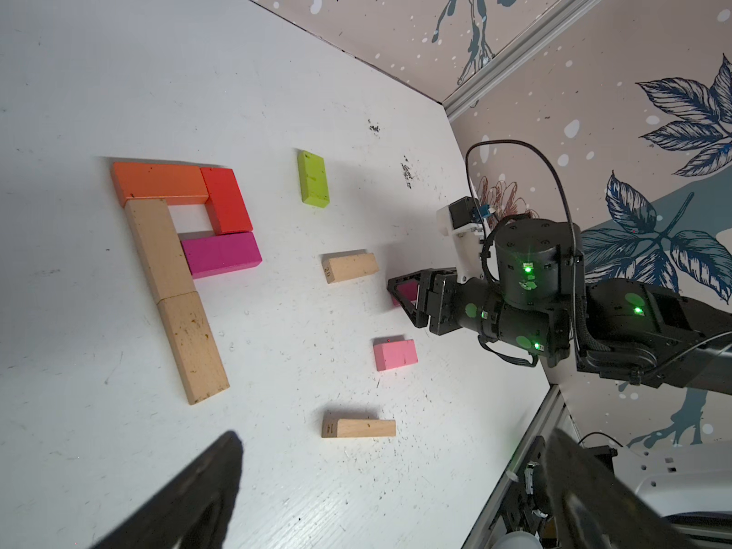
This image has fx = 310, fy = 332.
How far is the spot at (571,228) from where the picture was taken? Roughly is fine. Answer: Approximately 24cm.
the spot at (577,124) vs the spot at (404,322), which is further away Answer: The spot at (577,124).
What depth would a depth sensor at the camera report for the spot at (34,90)? Roughly is fine. Answer: Approximately 24cm.
Please report the distance between the lens and the spot at (30,307). Roughly is fine. Answer: Approximately 21cm.
Does the spot at (705,291) appear deeper in the image than the spot at (581,301)? Write 1 for yes and 0 for no. Answer: 1
The spot at (581,301) from the spot at (571,228), distance? Roughly is fine. Answer: Approximately 6cm.
